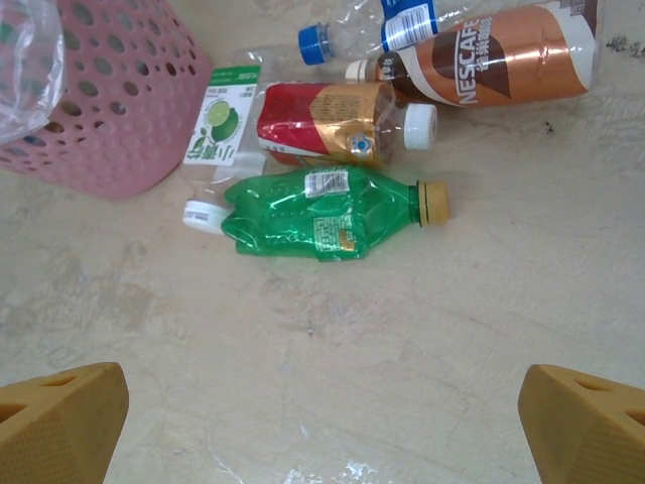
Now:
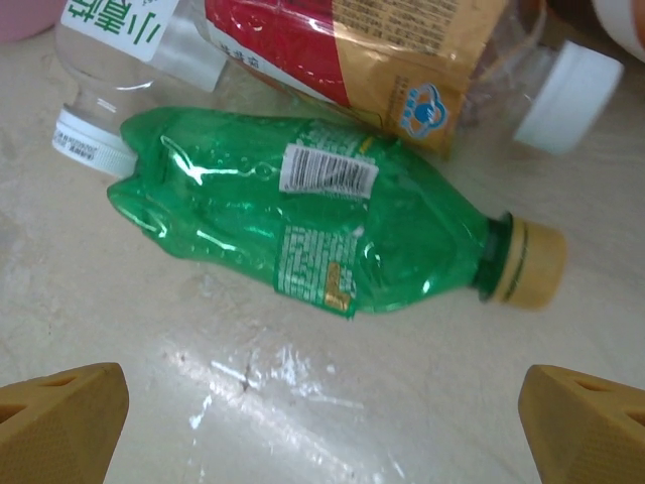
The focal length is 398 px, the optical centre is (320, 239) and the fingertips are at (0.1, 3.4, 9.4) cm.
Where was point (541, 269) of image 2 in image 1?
[435, 196]
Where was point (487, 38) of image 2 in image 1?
[373, 108]
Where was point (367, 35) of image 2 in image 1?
[328, 121]
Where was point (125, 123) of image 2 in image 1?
[225, 191]
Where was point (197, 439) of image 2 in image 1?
[286, 381]
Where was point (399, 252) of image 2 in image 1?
[371, 212]
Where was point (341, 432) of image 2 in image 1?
[373, 337]
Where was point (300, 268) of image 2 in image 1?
[325, 234]
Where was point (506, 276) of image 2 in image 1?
[421, 205]
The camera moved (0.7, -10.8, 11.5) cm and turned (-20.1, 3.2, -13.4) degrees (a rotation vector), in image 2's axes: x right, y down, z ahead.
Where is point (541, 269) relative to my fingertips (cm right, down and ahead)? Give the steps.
Match in image 1: (435, 196)
Lens distortion: small
With the camera's turn undone = (435, 196) rotated by (20.1, -3.2, 13.4) degrees = (445, 75)
Shift in y = 75 - 269 = -194 px
Pixels from centre = 75 - 239 = -164 px
Depth = (focal length · move down - pixels from centre · move ahead) / shift = (398 · (-10.8) - (-164) · 11.5) / (-194) = (-4298.4 - (-1886)) / (-194) = -2412.4 / (-194) = 12.4 cm
Right of the camera = (x - centre x) · depth / focal length = (541 - 320) · 12.4 / 398 = 6.9 cm
Down from the camera = (y - centre y) · depth / focal length = (269 - 239) · 12.4 / 398 = 0.9 cm
From the fingertips = (right, down, depth) - fingertips = (6.9, 0.9, 12.4) - (0.1, 3.4, 9.4) = (6.8, -2.5, 3.0) cm
Is that point where the fingertips would close? no
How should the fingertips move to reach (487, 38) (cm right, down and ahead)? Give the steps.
Match in image 1: (373, 108)
Lens distortion: small
With the camera's turn undone = (373, 108) rotated by (20.1, -3.2, 13.4) degrees = (412, -54)
Shift in y = -54 - 38 = -92 px
Pixels from centre = -54 - 239 = -293 px
Depth = (focal length · move down - pixels from centre · move ahead) / shift = (398 · (-10.8) - (-293) · 11.5) / (-92) = (-4298.4 - (-3369.5)) / (-92) = -928.9 / (-92) = 10.1 cm
Right of the camera = (x - centre x) · depth / focal length = (487 - 320) · 10.1 / 398 = 4.2 cm
Down from the camera = (y - centre y) · depth / focal length = (38 - 239) · 10.1 / 398 = -5.1 cm
From the fingertips = (right, down, depth) - fingertips = (4.2, -5.1, 10.1) - (0.1, 3.4, 9.4) = (4.1, -8.5, 0.7) cm
Is that point where the fingertips would close? no
